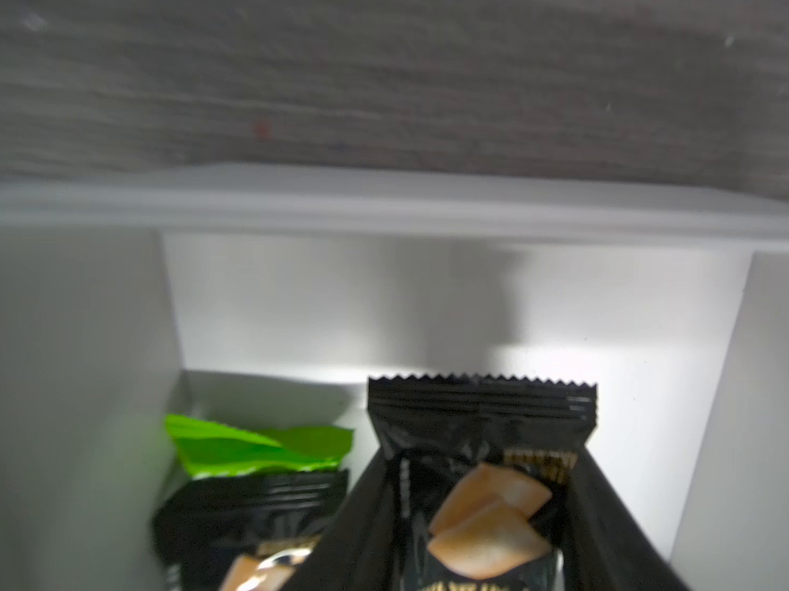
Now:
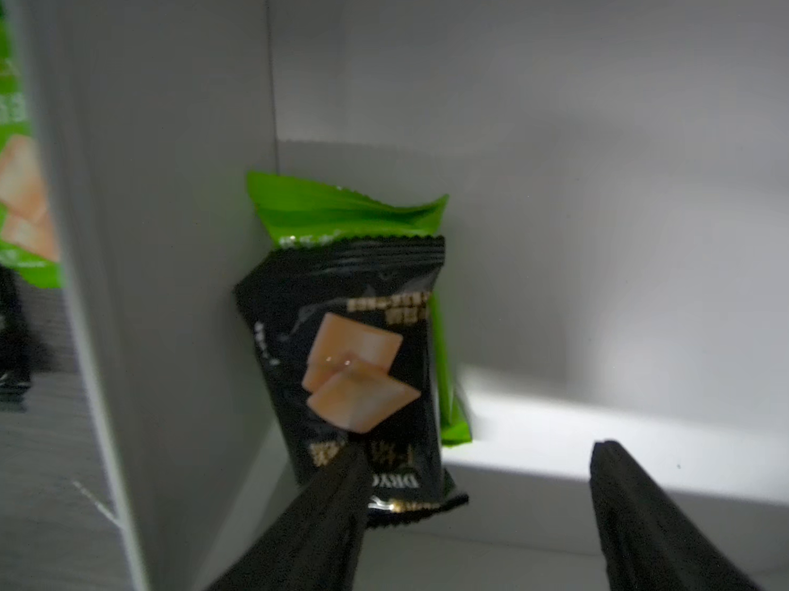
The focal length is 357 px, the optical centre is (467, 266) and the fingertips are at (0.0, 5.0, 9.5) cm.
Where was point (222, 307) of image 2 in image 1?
[141, 544]
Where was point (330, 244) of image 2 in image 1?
[246, 479]
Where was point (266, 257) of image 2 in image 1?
[184, 485]
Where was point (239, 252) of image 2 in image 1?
[158, 489]
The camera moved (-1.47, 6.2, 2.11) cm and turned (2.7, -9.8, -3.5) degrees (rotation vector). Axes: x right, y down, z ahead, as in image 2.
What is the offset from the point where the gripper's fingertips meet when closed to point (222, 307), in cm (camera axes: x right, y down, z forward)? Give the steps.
In image 1: (141, 544)
Lens distortion: small
Corrected for the turn = (141, 544) rotated by (-2.7, 9.8, 3.5) degrees = (216, 516)
Disparity in y = 516 − 307 = 209 px
Pixels from centre = 516 − 266 = 250 px
Depth = (focal length × move down − pixels from centre × move ahead) / disparity = (357 × 6.2 − 250 × 2.11) / 209 = (2213.4 − 527.5) / 209 = 1685.9 / 209 = 8.1 cm
Right of the camera = (x − centre x) × depth / focal length = (222 − 467) × 8.1 / 357 = -5.6 cm
Down from the camera = (y − centre y) × depth / focal length = (307 − 266) × 8.1 / 357 = 0.9 cm
From the fingertips = (right, down, depth) − fingertips = (-5.6, 0.9, 8.1) − (0.0, 5.0, 9.5) = (-5.6, -4.1, -1.4) cm
Would closing now pinch that exact spot? no
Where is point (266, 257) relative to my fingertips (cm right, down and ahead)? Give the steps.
In image 1: (184, 485)
Lens distortion: small
Corrected for the turn = (184, 485) rotated by (-2.7, 9.8, 3.5) degrees = (255, 468)
Disparity in y = 468 − 257 = 211 px
Pixels from centre = 468 − 266 = 202 px
Depth = (focal length × move down − pixels from centre × move ahead) / disparity = (357 × 6.2 − 202 × 2.11) / 211 = (2213.4 − 426.22) / 211 = 1787.18 / 211 = 8.5 cm
Right of the camera = (x − centre x) × depth / focal length = (266 − 467) × 8.5 / 357 = -4.8 cm
Down from the camera = (y − centre y) × depth / focal length = (257 − 266) × 8.5 / 357 = -0.2 cm
From the fingertips = (right, down, depth) − fingertips = (-4.8, -0.2, 8.5) − (0.0, 5.0, 9.5) = (-4.8, -5.2, -1.0) cm
Would closing now pinch that exact spot? no
